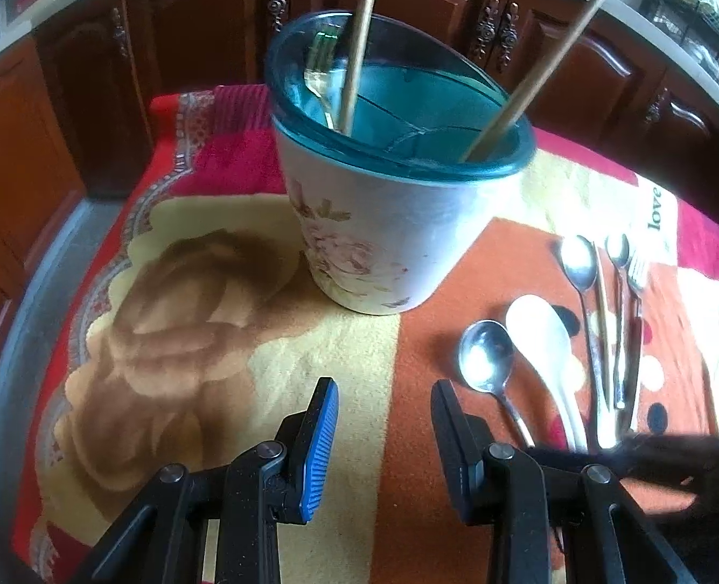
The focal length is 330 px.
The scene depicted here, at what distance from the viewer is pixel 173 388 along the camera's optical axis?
0.164 meters

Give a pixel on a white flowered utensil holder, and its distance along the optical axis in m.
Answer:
(387, 238), 0.130 m

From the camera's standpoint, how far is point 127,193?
34.73 inches

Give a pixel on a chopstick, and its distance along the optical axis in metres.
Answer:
(602, 325), 0.212 metres

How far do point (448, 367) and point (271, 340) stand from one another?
0.341 feet

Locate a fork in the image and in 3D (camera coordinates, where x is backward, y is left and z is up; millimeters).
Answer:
(636,280), at (-245, -273, 16)

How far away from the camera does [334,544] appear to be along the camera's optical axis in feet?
0.417

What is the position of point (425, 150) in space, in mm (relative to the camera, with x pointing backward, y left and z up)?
(-144, -30, 67)

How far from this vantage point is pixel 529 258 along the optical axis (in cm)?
24.0

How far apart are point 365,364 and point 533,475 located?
127mm

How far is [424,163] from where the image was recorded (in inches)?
3.85

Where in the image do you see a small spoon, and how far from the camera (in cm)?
(619, 251), 25.8 cm

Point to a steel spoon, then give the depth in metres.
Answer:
(487, 360), 0.186 metres

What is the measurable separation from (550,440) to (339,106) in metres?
0.225

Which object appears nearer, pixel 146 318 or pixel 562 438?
pixel 562 438

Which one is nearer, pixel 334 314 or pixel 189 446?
pixel 189 446

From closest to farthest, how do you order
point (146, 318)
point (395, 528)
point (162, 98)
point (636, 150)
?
1. point (395, 528)
2. point (146, 318)
3. point (162, 98)
4. point (636, 150)

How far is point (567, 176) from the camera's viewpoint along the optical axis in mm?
263

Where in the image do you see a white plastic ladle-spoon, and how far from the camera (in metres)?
[540, 340], 0.195 metres

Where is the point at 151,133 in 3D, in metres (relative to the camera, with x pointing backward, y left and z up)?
(-0.696, 0.569, 0.434)

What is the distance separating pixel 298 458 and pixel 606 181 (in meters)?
0.365

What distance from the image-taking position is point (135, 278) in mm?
202

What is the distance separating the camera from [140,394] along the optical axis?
0.159 metres
